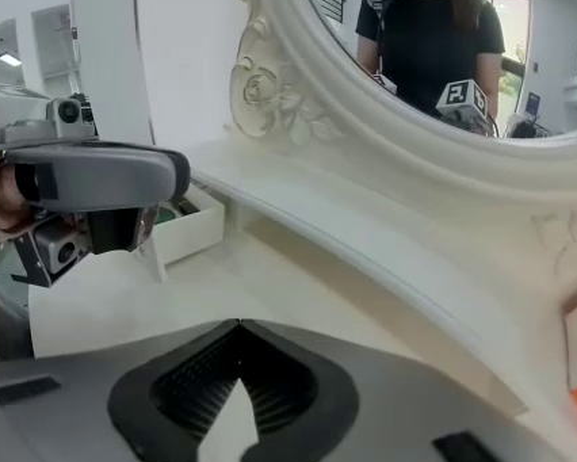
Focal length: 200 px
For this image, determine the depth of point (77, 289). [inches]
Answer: around 6.8 inches
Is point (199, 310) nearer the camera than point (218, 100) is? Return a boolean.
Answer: true
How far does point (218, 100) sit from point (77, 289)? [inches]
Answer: around 18.0 inches
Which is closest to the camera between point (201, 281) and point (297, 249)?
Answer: point (201, 281)
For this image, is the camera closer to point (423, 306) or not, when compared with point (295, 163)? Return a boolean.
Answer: true
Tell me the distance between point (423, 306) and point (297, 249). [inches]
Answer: around 7.0 inches
